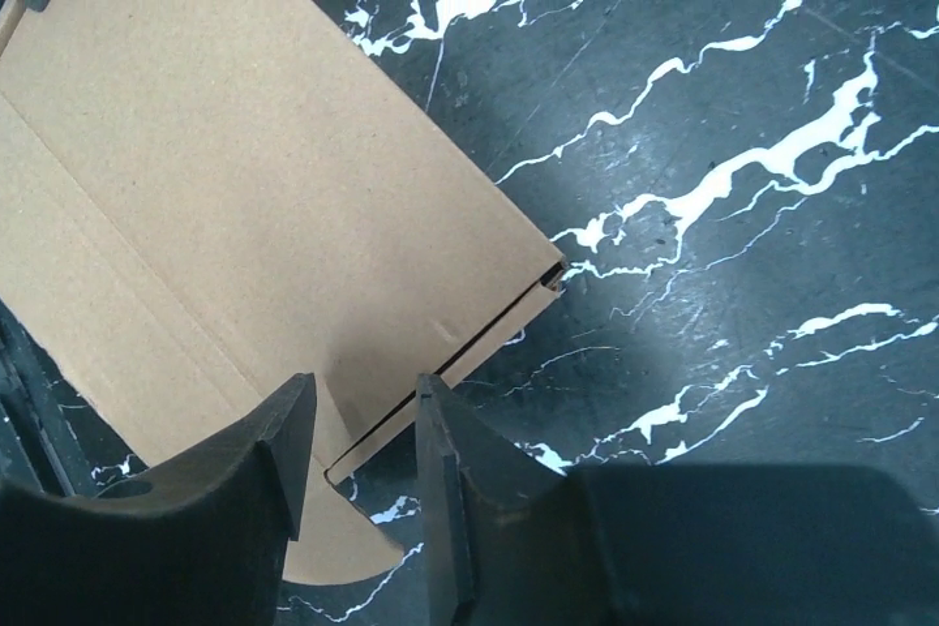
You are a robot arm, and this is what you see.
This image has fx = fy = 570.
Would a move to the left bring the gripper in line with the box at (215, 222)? yes
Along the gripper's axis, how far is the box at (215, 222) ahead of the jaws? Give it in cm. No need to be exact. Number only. 5
